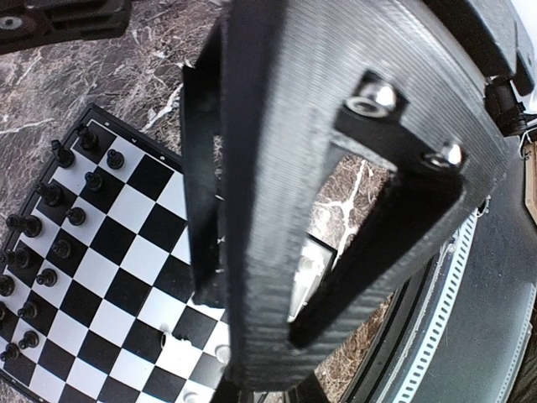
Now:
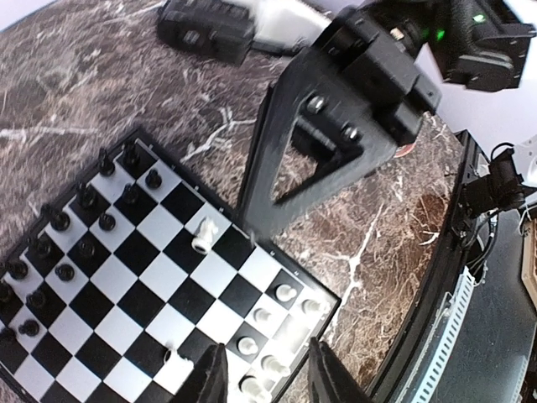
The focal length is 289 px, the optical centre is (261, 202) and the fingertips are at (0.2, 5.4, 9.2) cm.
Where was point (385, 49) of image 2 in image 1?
out of view
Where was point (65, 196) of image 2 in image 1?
[31, 200]
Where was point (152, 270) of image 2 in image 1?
[132, 256]
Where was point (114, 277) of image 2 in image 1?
[96, 271]
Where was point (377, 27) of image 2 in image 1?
out of view
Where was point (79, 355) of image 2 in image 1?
[81, 355]
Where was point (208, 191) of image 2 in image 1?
[176, 158]
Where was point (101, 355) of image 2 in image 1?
[101, 351]
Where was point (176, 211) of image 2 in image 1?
[145, 187]
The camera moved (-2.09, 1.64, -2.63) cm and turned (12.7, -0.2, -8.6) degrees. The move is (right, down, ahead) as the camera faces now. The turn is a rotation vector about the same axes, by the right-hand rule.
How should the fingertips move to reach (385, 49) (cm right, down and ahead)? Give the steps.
Same point in image 1: out of view, so can't triangulate
Depth by eye ≈ 10.6 cm
Right of the camera ≈ 5.5 cm
Down from the camera ≈ -6.7 cm
From the fingertips = (right, down, depth) − fingertips = (5.5, -6.7, 10.6) − (0.2, 5.4, 9.2) = (5.3, -12.1, 1.4) cm
Between the fingers? no
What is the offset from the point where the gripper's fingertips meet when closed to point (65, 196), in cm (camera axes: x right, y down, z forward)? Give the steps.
Same point in image 1: (31, 200)
Lens distortion: too large to triangulate
Depth by eye ≈ 22.5 cm
Right of the camera ≈ -18.1 cm
Down from the camera ≈ -0.5 cm
From the fingertips = (right, down, depth) − fingertips = (-18.1, -0.5, 22.5) − (0.2, 5.4, 9.2) = (-18.3, -5.9, 13.3) cm
Between the fingers? no
